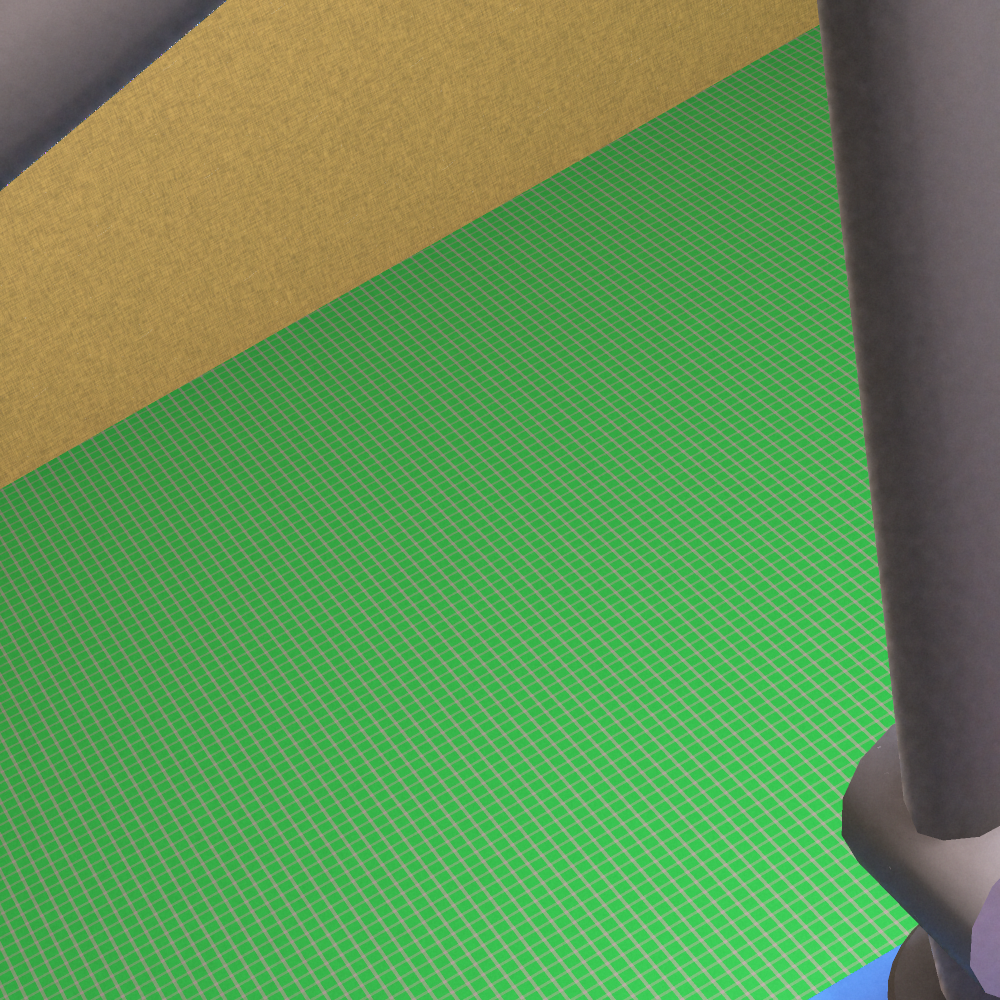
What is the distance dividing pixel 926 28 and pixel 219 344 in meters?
2.741

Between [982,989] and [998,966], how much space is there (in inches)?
0.57

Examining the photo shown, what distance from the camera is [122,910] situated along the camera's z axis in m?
2.780

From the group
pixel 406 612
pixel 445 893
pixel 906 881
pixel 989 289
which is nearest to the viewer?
pixel 989 289

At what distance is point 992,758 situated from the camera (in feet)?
3.648

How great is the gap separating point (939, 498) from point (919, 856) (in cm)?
20.4

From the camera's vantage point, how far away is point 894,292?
989 millimetres

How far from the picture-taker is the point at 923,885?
115.8cm

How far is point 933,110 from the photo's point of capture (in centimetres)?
93.8

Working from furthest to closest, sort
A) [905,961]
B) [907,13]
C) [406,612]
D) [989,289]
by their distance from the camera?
[406,612] → [905,961] → [989,289] → [907,13]

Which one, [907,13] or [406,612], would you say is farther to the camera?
[406,612]

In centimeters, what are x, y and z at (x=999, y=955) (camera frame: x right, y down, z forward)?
(22.3, 20.3, 114.3)

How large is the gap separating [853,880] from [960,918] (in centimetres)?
142.2

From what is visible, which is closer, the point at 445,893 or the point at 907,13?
the point at 907,13

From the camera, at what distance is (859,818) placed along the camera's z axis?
1.198 meters

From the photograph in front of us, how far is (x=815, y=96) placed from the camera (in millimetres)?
3773

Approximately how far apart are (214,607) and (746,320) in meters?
0.792

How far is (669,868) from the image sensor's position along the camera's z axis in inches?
102.91

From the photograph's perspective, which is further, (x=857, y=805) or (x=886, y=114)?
(x=857, y=805)

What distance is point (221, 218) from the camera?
11.565 feet

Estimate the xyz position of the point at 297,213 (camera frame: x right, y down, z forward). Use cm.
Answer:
(-28.3, -40.1, 358.6)

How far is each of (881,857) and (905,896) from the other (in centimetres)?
2.2

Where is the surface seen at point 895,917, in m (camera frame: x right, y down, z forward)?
(0.383, 0.404, 2.483)
